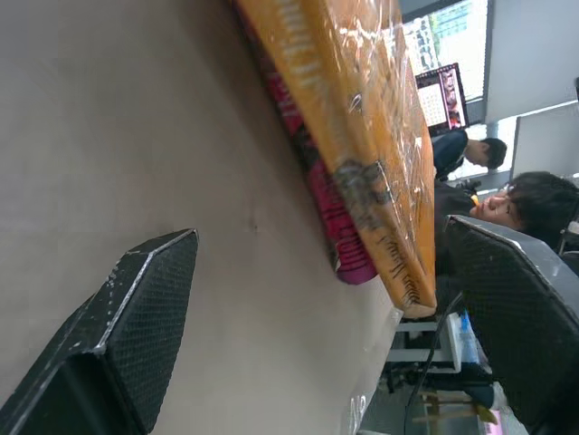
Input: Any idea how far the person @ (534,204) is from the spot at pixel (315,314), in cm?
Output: 91.4 centimeters
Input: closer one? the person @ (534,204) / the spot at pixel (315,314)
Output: the spot at pixel (315,314)
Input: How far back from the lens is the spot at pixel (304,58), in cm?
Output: 11.1 centimeters
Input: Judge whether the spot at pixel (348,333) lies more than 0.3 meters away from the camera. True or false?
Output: false
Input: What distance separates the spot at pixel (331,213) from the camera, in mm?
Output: 189 millimeters
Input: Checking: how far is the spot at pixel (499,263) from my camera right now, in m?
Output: 0.075 meters
